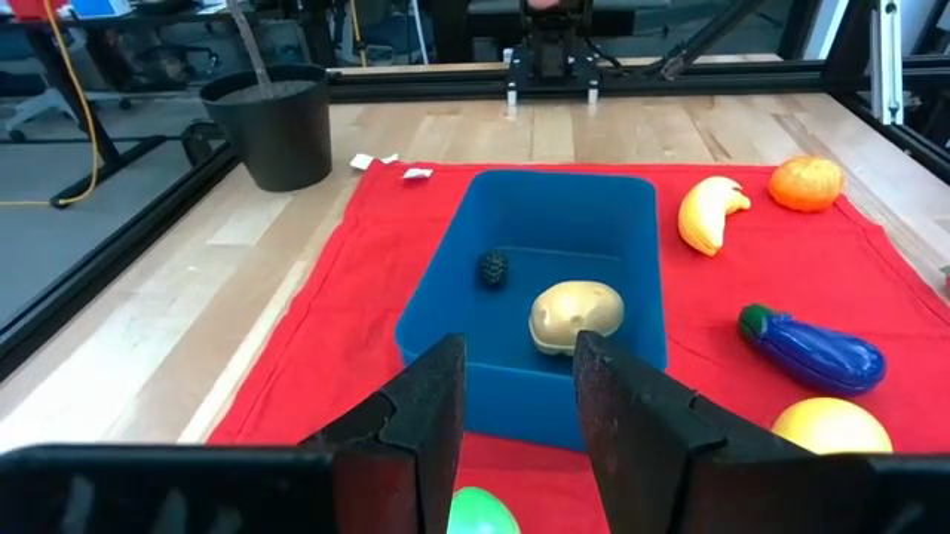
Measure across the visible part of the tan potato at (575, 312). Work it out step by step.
True size ≈ 5.5 cm
Opposite edges: (532, 336), (614, 292)
Apparent size = √((614 - 532)² + (336 - 292)²) = 93 px
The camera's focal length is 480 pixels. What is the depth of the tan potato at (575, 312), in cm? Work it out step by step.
Depth = focal length × true size / apparent size = 480 × 5.5 / 93 = 28.4 cm
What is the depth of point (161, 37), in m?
3.33
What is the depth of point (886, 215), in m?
0.39
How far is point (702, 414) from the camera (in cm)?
6.8
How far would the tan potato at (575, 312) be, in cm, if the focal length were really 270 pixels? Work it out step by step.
Depth = focal length × true size / apparent size = 270 × 5.5 / 93 = 16.0 cm
